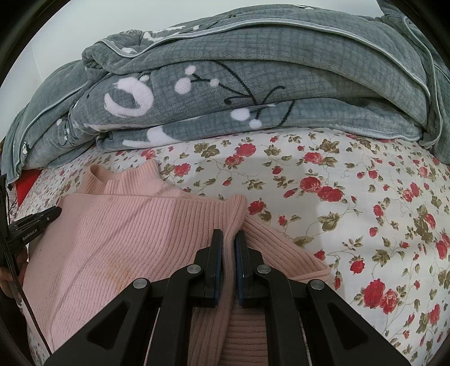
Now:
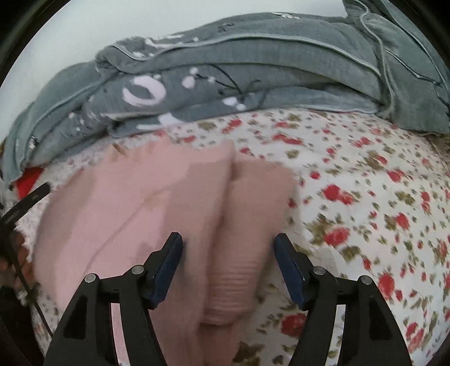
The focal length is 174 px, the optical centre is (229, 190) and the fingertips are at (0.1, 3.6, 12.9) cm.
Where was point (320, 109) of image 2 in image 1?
[360, 134]
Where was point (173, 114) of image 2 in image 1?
[165, 129]
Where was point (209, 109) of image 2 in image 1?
[210, 125]
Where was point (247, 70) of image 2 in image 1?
[265, 71]
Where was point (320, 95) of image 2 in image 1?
[362, 115]
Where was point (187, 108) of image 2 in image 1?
[182, 122]
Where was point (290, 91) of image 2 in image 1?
[323, 105]
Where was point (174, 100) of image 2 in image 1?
[164, 111]
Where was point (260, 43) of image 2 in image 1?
[285, 33]
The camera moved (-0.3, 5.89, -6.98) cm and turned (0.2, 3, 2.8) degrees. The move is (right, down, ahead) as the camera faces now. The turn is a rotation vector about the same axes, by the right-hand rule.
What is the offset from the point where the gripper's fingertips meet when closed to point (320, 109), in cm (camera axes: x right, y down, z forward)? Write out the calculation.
Match in image 1: (360, 134)
Lens distortion: too large to triangulate
Depth by eye ~ 23.5 cm
Right of the camera ~ 15.0 cm
Down from the camera ~ -13.5 cm
Offset = (right, down, depth) - fingertips = (15.0, -13.5, 23.5) - (0.1, 3.6, 12.9) = (14.9, -17.1, 10.6) cm
Between the fingers? no
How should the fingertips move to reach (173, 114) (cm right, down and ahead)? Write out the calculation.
Match in image 1: (165, 129)
Lens distortion: large, but it mostly cancels out here
Without the rotation = (165, 129) rotated by (-0.2, -3, -2.8) degrees = (152, 132)
Parallax in x = 152 - 173 = -21 px
Pixels from centre = 152 - 229 = -77 px
Depth = (focal length * move right - pixels from centre * move ahead) / parallax = (174 * (-0.3) - (-77) * (-6.98)) / (-21) = (-52.2 - 537.46) / (-21) = -589.66 / (-21) = 28.1 cm
Right of the camera ~ -10.0 cm
Down from the camera ~ -13.7 cm
Offset = (right, down, depth) - fingertips = (-10.0, -13.7, 28.1) - (0.1, 3.6, 12.9) = (-10.1, -17.3, 15.2) cm
Between the fingers? no
